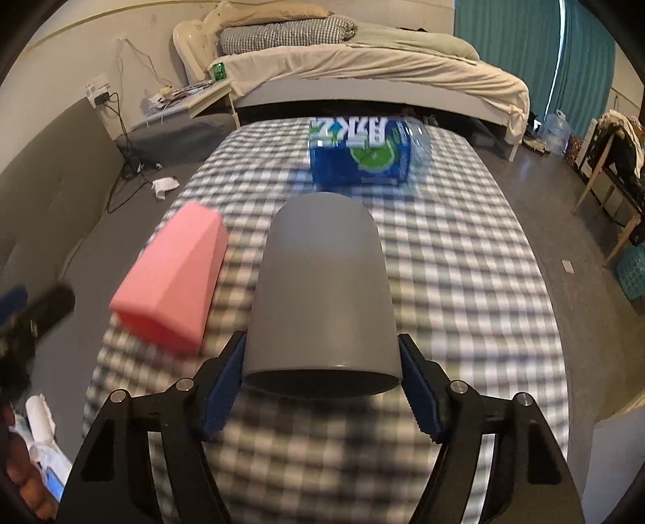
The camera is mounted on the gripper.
1. Is the grey cup at <323, 282> or the checked table at <464, 282> the nearer one?
(a) the checked table
(b) the grey cup
b
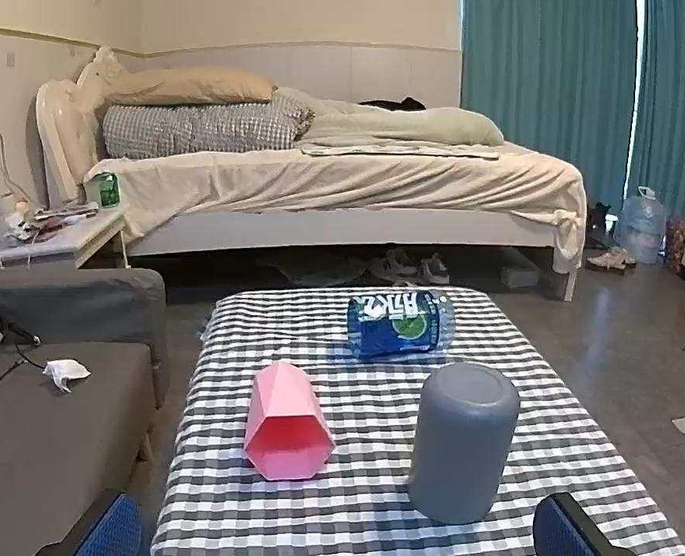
2. Is the grey cup at <461, 443> or the pink cup at <288, 423> the nearer one?
(a) the grey cup
(b) the pink cup
a
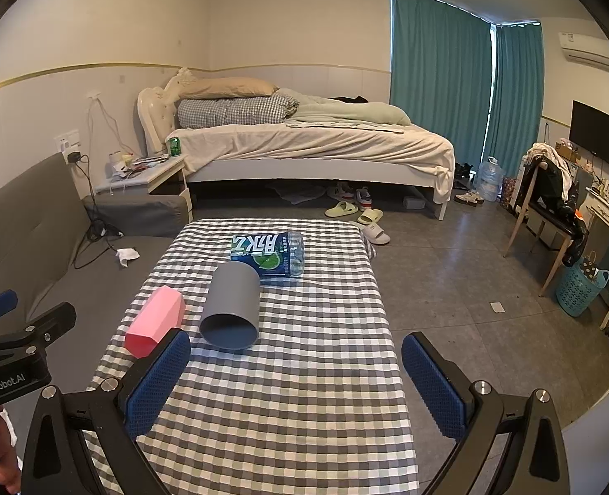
3. Is the blue-labelled plastic bottle at <269, 255> or the point at <364, 442> the nearer one?
(a) the point at <364, 442>
(b) the blue-labelled plastic bottle at <269, 255>
a
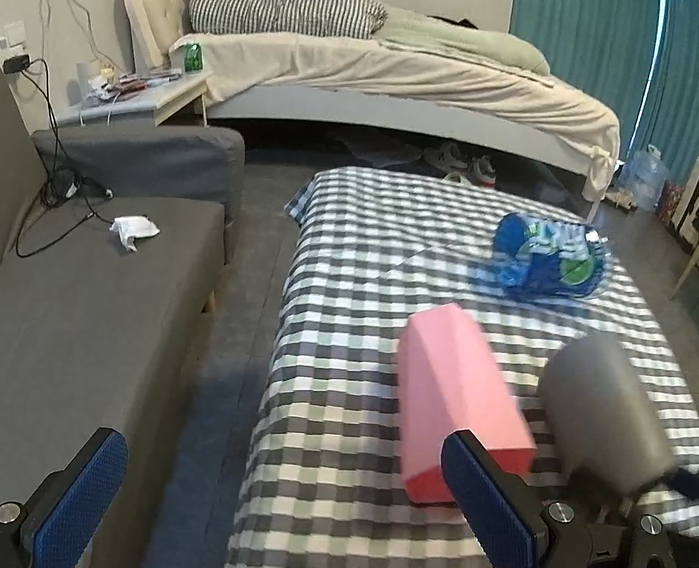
4. Is the pink block at <459, 389> or the point at <488, 287> the nearer one?
(a) the point at <488, 287>
(b) the pink block at <459, 389>
b
